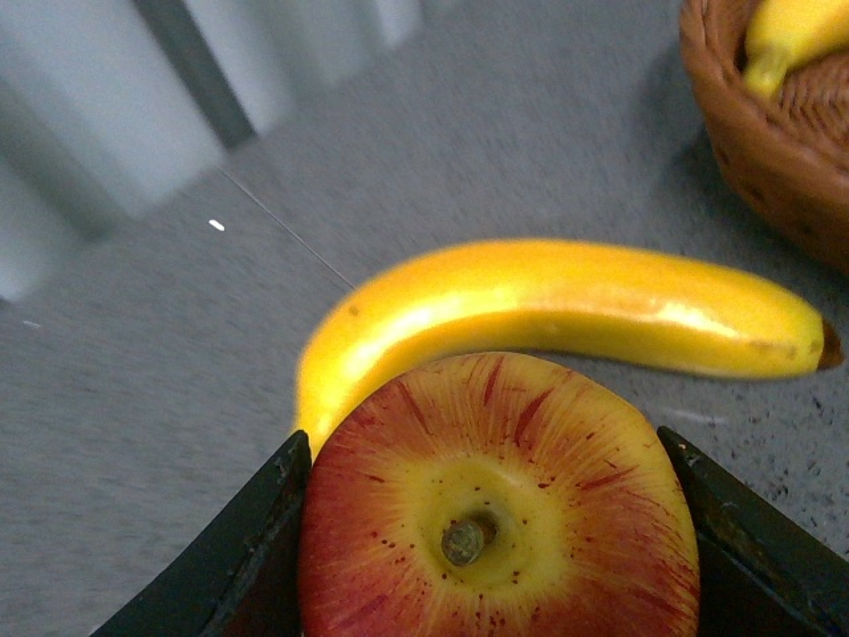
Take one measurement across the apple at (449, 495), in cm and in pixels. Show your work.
Physical span ~ 5.5 cm
Edges: (305, 495), (682, 495)
Span in pixels = 682 - 305 = 377 px
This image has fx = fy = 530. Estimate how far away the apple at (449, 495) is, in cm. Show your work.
Distance = focal length * physical span / span in pixels = 530 * 5.5 / 377 = 7.7 cm
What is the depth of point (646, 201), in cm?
26.0
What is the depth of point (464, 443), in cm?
7.9
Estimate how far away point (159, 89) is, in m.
0.300
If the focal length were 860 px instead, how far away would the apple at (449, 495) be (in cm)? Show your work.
Distance = focal length * physical span / span in pixels = 860 * 5.5 / 377 = 12.5 cm
